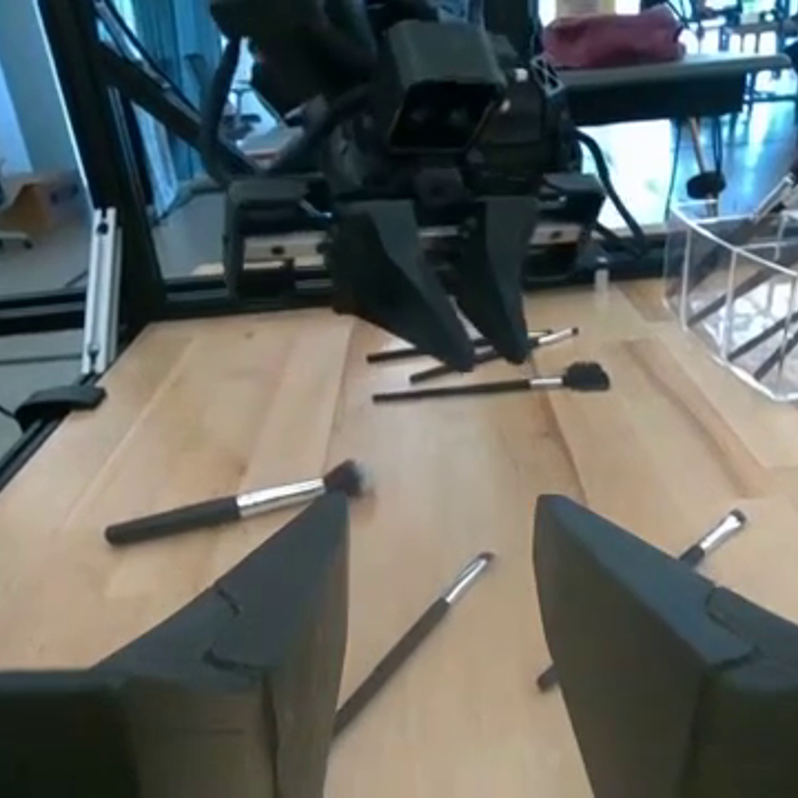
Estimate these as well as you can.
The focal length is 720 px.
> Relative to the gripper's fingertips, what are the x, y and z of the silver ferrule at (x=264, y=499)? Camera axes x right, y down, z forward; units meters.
-0.070, 0.031, 0.268
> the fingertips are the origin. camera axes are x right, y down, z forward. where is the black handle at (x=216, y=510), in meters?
-0.094, 0.036, 0.261
